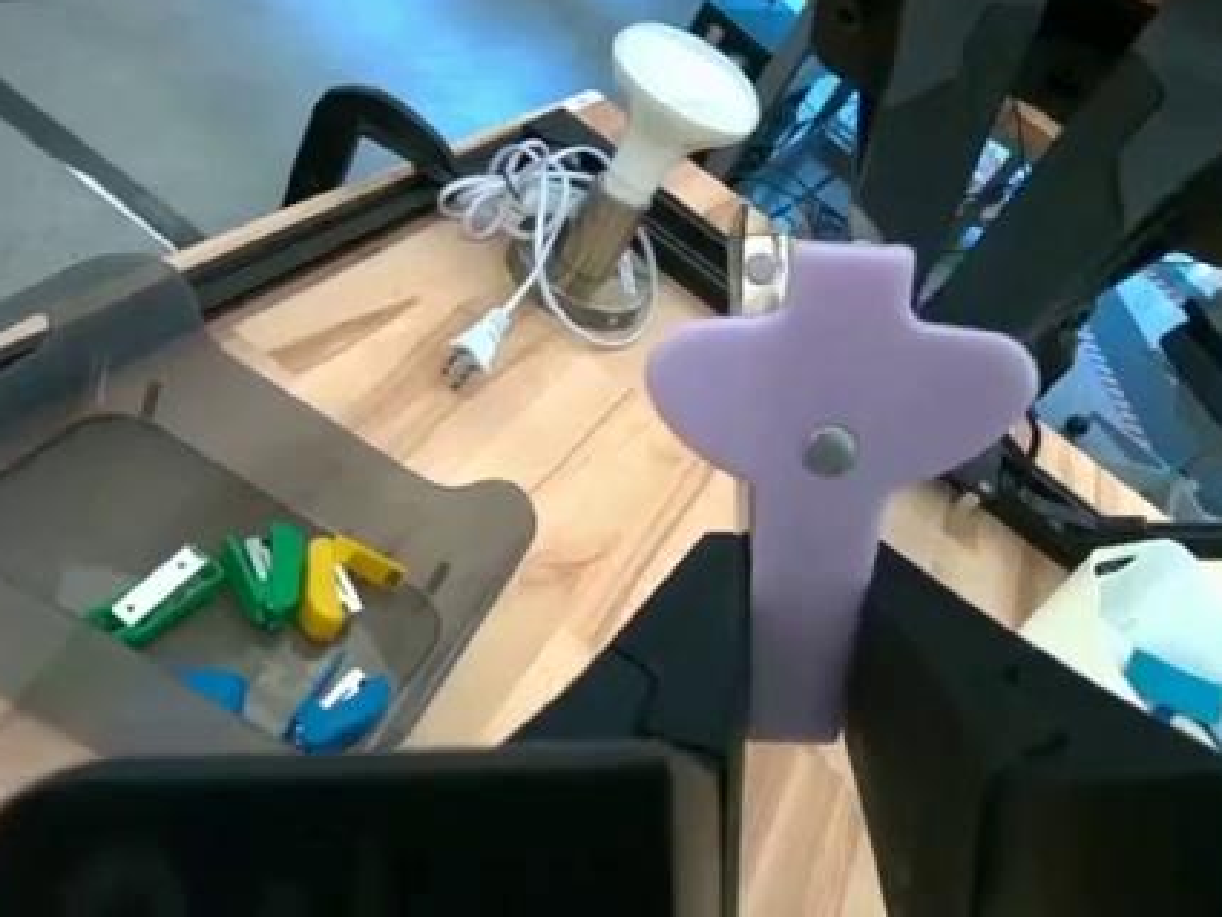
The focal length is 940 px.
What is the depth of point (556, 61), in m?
2.890
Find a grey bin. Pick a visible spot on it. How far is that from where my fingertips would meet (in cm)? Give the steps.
Where the fingertips would meet: at (802, 571), depth ≈ 11.0 cm
Grey bin: at (24, 484), depth ≈ 35.7 cm
Forward = object depth - fingertip depth = 35.7 - 11.0 = 24.7 cm
Right of the fingertips ≈ -27.8 cm
Down from the fingertips ≈ 1.0 cm
Distance = √(forward² + right² + down²) = √(24.7² + (-27.8)² + 1.0²) = 37.2 cm
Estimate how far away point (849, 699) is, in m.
0.098
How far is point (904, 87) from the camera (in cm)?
10.4
